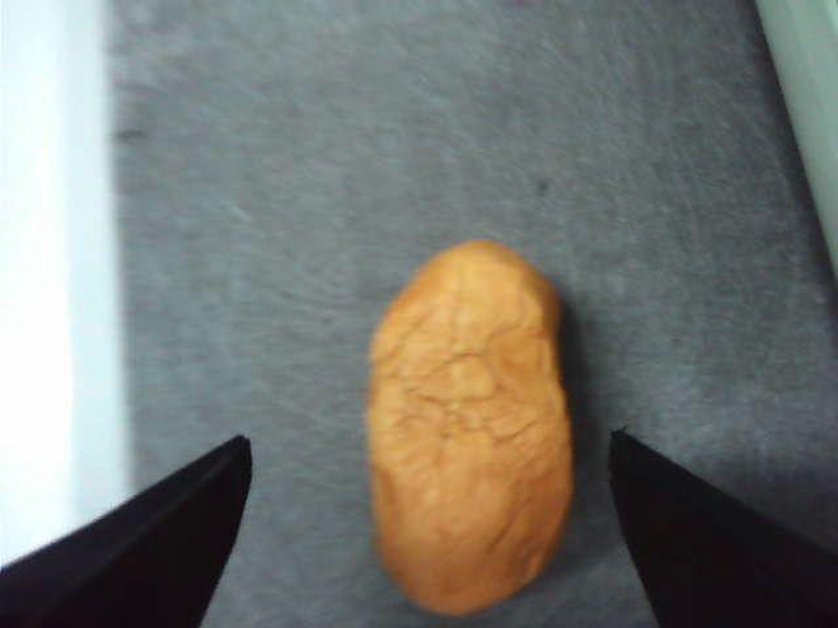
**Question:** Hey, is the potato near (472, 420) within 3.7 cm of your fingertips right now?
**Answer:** yes

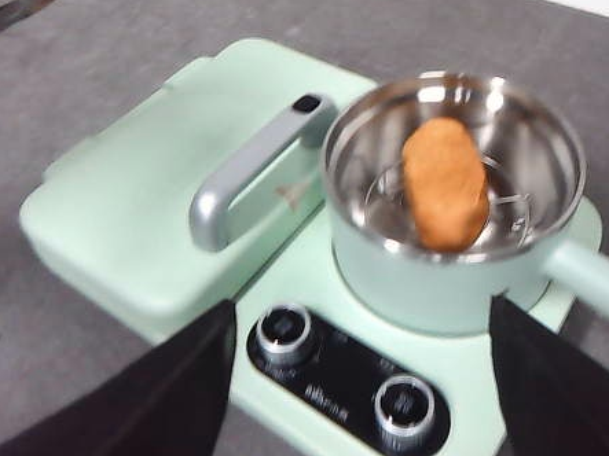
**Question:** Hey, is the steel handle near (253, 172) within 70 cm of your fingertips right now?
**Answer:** yes

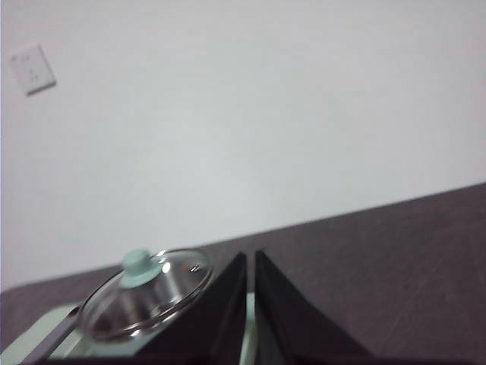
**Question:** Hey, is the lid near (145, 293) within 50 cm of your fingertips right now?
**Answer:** yes

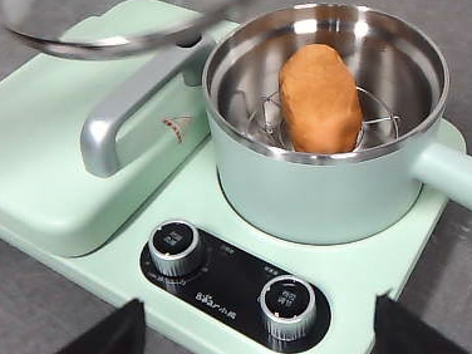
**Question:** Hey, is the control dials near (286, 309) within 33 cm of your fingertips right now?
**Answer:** yes

